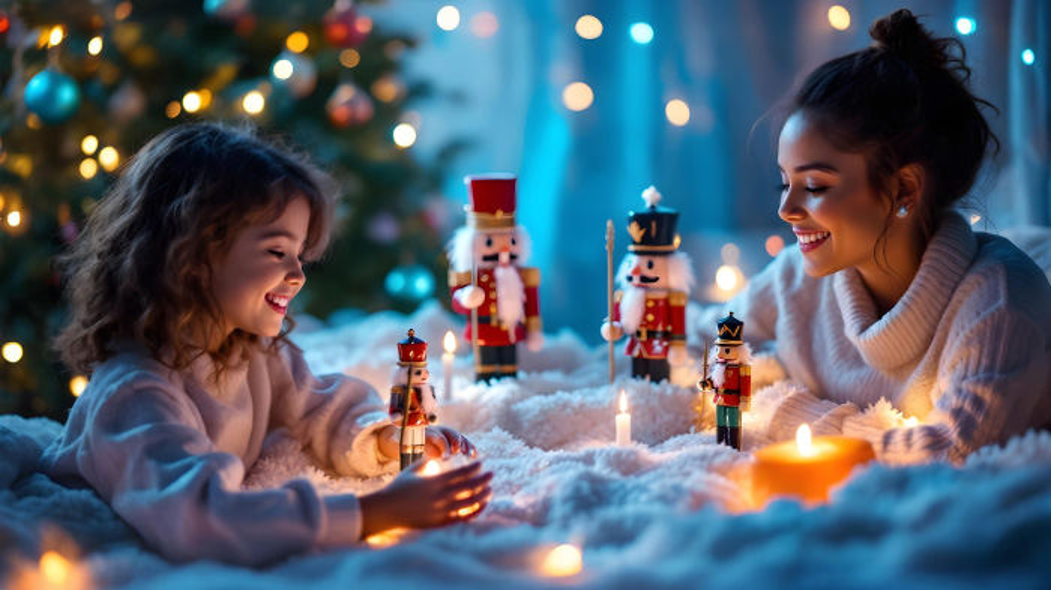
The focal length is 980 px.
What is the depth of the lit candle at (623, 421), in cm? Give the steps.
Edges: (622, 390), (623, 445)
True span ~ 9.3 cm
Apparent span = sqrt((623 - 622)**2 + (445 - 390)**2) = 55 px
Depth = focal length * true span / apparent span = 980 * 9.3 / 55 = 165.7 cm
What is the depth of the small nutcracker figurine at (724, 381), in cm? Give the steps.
Edges: (732, 312), (726, 445)
True span ~ 21.7 cm
Apparent span = sqrt((732 - 726)**2 + (445 - 312)**2) = 133 px
Depth = focal length * true span / apparent span = 980 * 21.7 / 133 = 159.9 cm
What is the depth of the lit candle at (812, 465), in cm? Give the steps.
Edges: (752, 462), (874, 458)
True span ~ 15.8 cm
Apparent span = sqrt((874 - 752)**2 + (462 - 458)**2) = 122 px
Depth = focal length * true span / apparent span = 980 * 15.8 / 122 = 126.9 cm
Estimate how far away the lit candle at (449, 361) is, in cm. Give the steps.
Edges: (451, 330), (445, 402)
True span ~ 14.8 cm
Apparent span = sqrt((451 - 445)**2 + (402 - 330)**2) = 72 px
Depth = focal length * true span / apparent span = 980 * 14.8 / 72 = 201.4 cm
